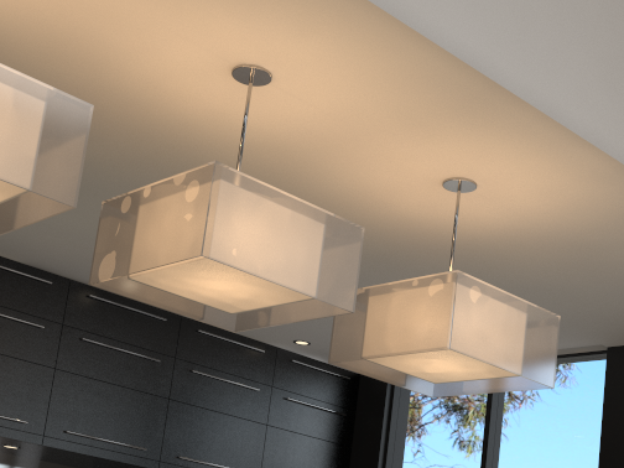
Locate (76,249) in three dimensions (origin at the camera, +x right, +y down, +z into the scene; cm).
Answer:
(-112, 7, 521)

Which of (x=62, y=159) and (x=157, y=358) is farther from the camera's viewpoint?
(x=157, y=358)

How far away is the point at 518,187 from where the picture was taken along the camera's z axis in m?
3.88

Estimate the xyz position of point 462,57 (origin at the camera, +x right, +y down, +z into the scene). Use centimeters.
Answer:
(41, -48, 312)

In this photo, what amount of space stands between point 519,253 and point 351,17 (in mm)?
1820

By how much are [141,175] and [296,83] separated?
3.49 ft

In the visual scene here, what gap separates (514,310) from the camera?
11.7ft

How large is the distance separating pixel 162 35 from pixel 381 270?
2036mm

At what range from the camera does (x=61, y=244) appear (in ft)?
16.9

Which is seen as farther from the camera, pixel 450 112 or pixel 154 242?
pixel 450 112

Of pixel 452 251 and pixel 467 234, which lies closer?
pixel 452 251

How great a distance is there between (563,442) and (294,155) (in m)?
2.77

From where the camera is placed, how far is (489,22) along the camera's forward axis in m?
3.23

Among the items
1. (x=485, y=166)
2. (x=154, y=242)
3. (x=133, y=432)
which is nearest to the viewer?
(x=154, y=242)

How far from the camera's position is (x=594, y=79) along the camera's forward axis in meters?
3.56

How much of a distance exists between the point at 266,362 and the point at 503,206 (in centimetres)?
274

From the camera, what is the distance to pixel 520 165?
3709 millimetres

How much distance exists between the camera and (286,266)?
2934 mm

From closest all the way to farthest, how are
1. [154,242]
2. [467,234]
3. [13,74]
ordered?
[13,74] → [154,242] → [467,234]

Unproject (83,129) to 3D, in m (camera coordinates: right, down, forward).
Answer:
(-0.53, -0.24, 2.58)

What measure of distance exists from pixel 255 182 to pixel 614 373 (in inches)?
130

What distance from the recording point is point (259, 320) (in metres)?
3.39

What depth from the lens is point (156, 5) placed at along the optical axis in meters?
3.04
